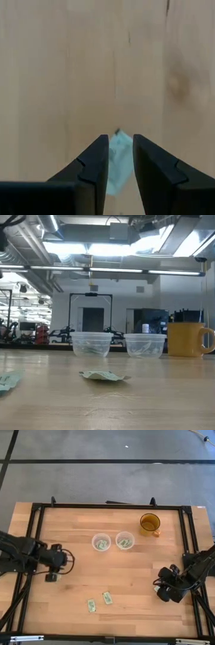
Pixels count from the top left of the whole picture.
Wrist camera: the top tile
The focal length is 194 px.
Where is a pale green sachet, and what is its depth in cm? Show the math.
Pixel: (118, 164)
Endpoints: (119, 192), (122, 130)
Size in pixels = √((122 − 119)² + (192 − 130)²) = 62 px
Physical size ≈ 6.1 cm
Distance from the camera = focal length × physical size ÷ size in pixels = 194 × 6.1 ÷ 62 = 19.1 cm
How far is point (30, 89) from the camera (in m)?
0.189
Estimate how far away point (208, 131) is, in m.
0.193
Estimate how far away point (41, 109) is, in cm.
18.9
